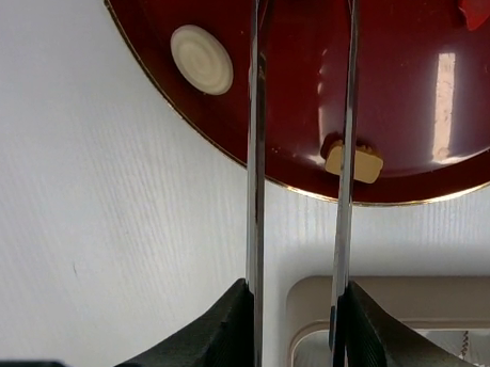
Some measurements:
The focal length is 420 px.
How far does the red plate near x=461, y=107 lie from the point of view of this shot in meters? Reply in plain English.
I'd estimate 0.248 m.
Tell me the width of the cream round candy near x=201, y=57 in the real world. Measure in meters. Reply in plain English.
0.026 m wide.
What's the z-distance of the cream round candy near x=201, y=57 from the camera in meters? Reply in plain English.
0.217 m.
